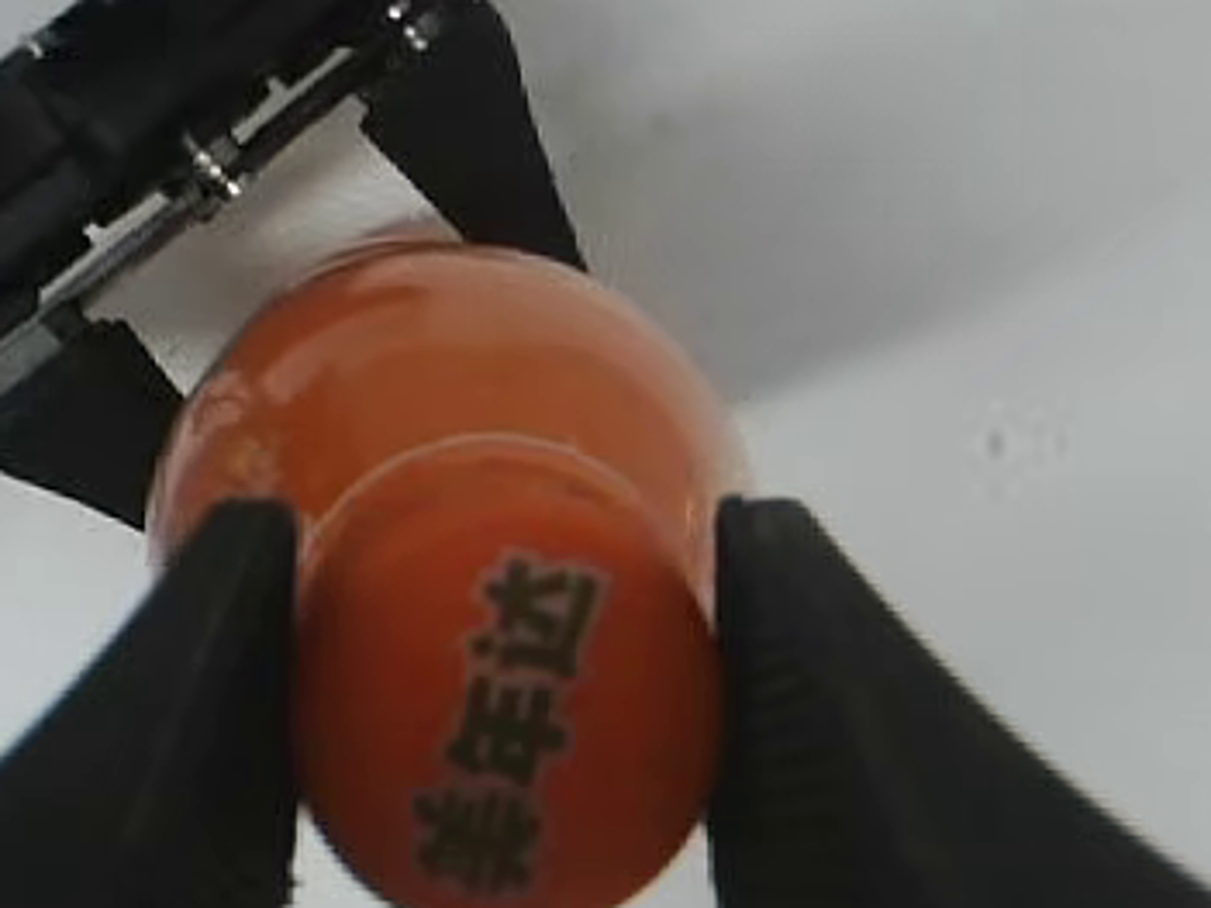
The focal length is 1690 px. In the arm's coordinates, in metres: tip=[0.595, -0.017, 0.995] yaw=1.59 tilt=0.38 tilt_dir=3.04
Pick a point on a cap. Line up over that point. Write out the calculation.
Cap: pixel (505, 709)
Going straight down, the gripper lands at: (513, 637)
Error right in the image ≈ -0.002 m
Error up in the image ≈ -0.001 m
Image right, in the arm's axes = (cos(yaw), sin(yaw)) = (cos(1.59), sin(1.59)) = (-0.019, 1.000)
Image up, in the arm's axes = (-sin(yaw), cos(yaw)) = (-1.000, -0.019)
Move = error right · image right + error up · image up = -0.002 · (-0.019, 1.000) + (-0.001) · (-1.000, -0.019) = (0.001, -0.002) m
New position = tip + move = (0.595, -0.017) + (0.001, -0.002) = (0.596, -0.019) m
Length of the move = √(0.001² + (-0.002)²) = 0.002 m
Lined up already (within 0.02 m)? 0.002 < 0.02, so yes
